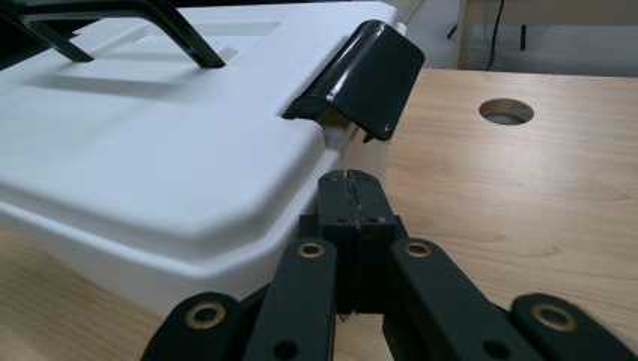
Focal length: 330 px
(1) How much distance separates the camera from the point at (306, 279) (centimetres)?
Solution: The depth is 6.3 cm.
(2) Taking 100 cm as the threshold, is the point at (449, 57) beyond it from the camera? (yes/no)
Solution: Yes.
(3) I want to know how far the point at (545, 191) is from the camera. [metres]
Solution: The depth is 0.252 m.
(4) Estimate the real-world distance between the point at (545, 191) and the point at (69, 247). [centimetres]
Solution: Straight line: 29.3 cm.
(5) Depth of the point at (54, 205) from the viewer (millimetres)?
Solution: The camera is 96 mm from the point at (54, 205).
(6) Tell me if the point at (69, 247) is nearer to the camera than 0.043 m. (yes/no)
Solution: No.
